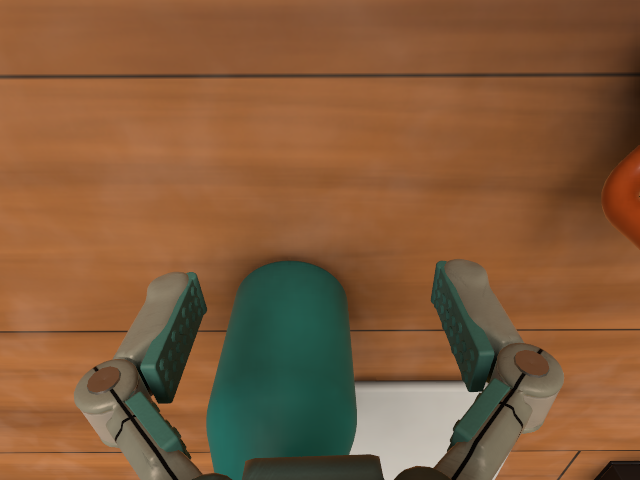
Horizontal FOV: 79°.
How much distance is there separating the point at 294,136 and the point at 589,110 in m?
0.117

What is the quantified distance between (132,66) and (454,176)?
5.34 inches

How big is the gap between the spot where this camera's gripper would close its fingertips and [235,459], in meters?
0.064

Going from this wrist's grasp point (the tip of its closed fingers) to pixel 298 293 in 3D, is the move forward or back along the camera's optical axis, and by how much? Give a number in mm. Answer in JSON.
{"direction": "forward", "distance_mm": 54}

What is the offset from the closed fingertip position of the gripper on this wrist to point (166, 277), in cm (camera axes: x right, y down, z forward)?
(-4.3, -0.3, -0.7)

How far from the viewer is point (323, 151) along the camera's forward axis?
0.535 ft

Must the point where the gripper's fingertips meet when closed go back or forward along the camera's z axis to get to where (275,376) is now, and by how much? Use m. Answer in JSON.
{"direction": "forward", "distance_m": 0.018}

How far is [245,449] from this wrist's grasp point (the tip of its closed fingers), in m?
0.060

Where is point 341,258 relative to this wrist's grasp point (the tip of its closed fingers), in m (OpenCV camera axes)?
(0.012, -0.004, 0.076)

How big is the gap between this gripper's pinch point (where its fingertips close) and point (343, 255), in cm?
7.6

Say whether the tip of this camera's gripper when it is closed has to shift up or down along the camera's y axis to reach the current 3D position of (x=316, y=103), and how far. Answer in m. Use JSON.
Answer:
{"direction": "up", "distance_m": 0.067}

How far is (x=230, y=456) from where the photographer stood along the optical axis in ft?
0.421

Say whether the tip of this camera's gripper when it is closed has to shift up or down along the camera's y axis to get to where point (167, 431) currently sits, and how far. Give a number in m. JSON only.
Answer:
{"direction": "down", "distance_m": 0.024}

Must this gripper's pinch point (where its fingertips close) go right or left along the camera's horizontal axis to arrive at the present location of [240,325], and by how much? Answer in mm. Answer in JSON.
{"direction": "left", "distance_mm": 33}

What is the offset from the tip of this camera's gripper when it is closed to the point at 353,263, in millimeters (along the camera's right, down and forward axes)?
(18, -1, 78)

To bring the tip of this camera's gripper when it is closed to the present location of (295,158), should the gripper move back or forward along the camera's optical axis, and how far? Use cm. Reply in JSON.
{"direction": "forward", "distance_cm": 4.5}

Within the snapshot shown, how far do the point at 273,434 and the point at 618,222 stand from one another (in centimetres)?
13.4

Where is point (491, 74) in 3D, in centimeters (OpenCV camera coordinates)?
(6.4, -6.2, 14.6)

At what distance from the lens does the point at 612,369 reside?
0.813ft

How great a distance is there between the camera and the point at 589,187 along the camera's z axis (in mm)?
173
